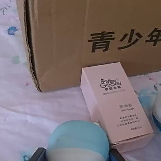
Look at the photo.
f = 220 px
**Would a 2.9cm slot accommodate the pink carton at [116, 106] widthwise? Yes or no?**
no

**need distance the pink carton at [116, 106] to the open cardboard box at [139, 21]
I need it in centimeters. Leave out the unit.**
7.4

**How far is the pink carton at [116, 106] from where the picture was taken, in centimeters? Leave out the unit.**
17.4

